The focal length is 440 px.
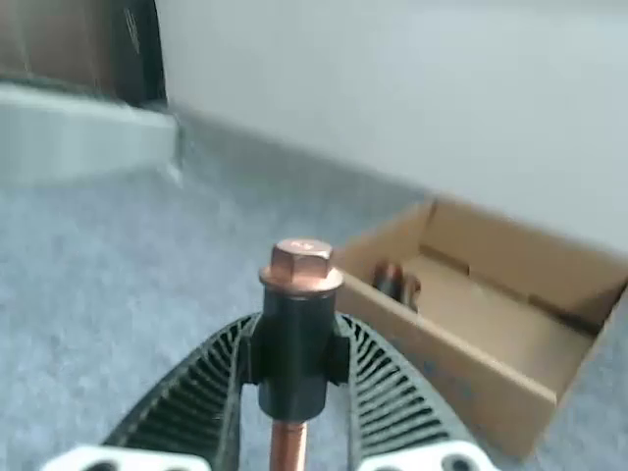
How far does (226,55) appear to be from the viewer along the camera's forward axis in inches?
24.63

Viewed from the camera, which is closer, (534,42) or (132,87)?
(534,42)

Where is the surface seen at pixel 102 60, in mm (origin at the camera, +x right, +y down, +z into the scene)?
(-326, -258, 652)

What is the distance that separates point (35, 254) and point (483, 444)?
1.172ft

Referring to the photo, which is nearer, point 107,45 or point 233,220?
point 233,220

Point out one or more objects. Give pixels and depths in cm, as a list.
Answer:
- sleeved bolt (297,340): 10.4 cm

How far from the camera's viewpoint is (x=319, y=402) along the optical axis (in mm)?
113

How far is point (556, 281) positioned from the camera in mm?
321

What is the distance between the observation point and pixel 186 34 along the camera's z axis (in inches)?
25.81

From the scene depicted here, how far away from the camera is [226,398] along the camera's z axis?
3.44 inches

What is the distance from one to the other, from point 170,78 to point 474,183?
51.5 centimetres

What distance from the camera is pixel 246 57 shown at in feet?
1.982

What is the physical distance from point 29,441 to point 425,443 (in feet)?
0.773

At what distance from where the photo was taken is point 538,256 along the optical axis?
328 millimetres

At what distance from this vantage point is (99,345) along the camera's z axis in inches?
11.15

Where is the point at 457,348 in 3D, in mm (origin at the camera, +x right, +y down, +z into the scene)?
(68, 58, 228)

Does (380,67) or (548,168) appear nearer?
(548,168)

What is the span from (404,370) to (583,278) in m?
0.268
